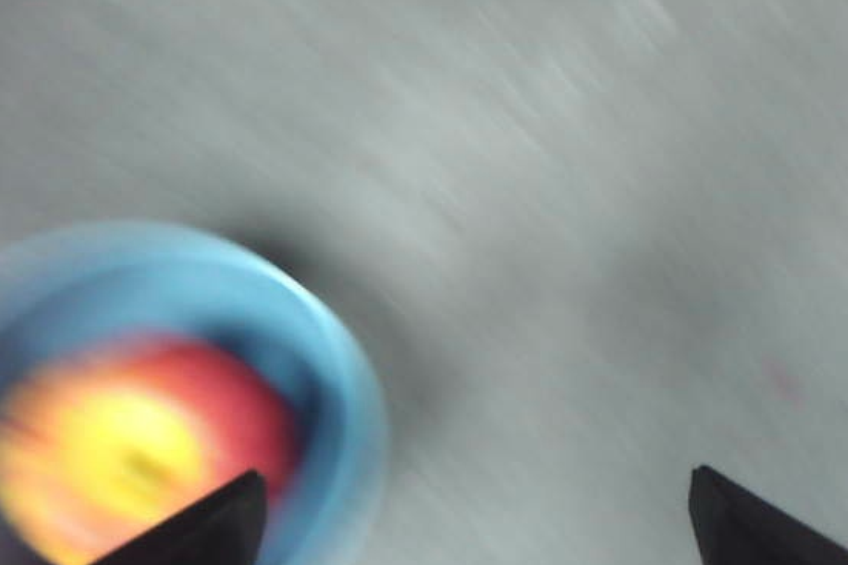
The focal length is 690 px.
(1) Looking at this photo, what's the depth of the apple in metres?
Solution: Its depth is about 0.180 meters.
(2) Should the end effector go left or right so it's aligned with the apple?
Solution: For the apple, it's left.
